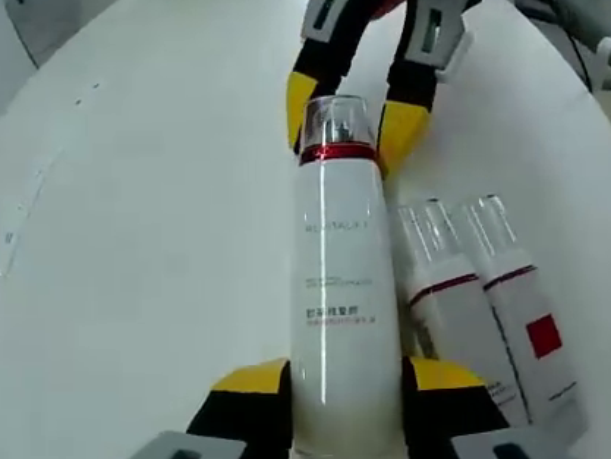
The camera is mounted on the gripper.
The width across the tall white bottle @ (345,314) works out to 37 mm.
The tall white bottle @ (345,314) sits 101 mm from the camera.
